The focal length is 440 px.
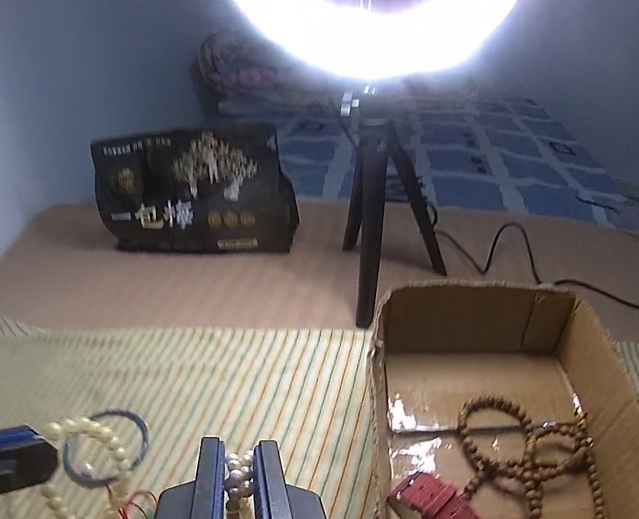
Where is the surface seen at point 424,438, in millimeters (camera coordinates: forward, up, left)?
(271, -115, -74)

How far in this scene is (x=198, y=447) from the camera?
27.6 cm

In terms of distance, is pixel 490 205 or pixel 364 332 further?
pixel 490 205

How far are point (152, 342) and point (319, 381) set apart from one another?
15.8 cm

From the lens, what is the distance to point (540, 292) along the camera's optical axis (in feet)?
1.022

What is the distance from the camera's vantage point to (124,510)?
0.230 metres

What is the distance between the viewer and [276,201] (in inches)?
18.10

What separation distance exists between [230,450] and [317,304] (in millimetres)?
175

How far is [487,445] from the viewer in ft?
0.857

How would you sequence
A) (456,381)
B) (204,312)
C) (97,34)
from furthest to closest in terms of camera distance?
(97,34), (204,312), (456,381)

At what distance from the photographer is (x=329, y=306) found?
1.353 ft

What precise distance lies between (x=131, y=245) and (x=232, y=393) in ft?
0.977

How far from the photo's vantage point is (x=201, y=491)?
8.4 cm

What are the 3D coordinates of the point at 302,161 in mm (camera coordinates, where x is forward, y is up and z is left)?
(780, 177, 26)

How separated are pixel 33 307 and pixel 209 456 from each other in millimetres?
449

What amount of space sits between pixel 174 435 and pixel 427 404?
0.602ft

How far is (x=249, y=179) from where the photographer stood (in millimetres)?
459

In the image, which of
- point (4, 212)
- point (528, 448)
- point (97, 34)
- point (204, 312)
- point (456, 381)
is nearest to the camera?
point (528, 448)

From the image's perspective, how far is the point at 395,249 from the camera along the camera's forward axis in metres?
0.492

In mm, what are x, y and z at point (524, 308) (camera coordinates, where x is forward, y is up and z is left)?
(319, -31, -162)

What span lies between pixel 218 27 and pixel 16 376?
1.001m

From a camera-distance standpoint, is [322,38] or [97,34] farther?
[97,34]
